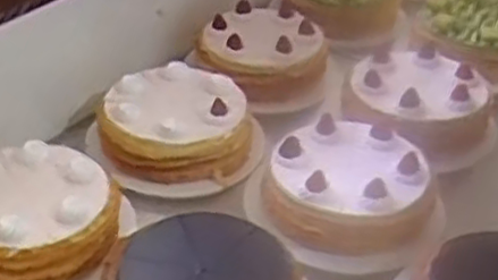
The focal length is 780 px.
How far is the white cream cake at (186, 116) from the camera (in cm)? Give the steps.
Endpoints: (96, 125), (257, 125)
Physical size ≈ 18.7 cm
Size in pixels = 257 - 96 = 161 px
Distance from the camera = focal length × physical size / size in pixels = 780 × 18.7 / 161 = 90.6 cm
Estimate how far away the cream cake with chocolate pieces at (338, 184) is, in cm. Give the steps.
Endpoints: (261, 184), (436, 184)
Physical size ≈ 18.2 cm
Size in pixels = 436 - 261 = 175 px
Distance from the camera = focal length × physical size / size in pixels = 780 × 18.2 / 175 = 81.1 cm
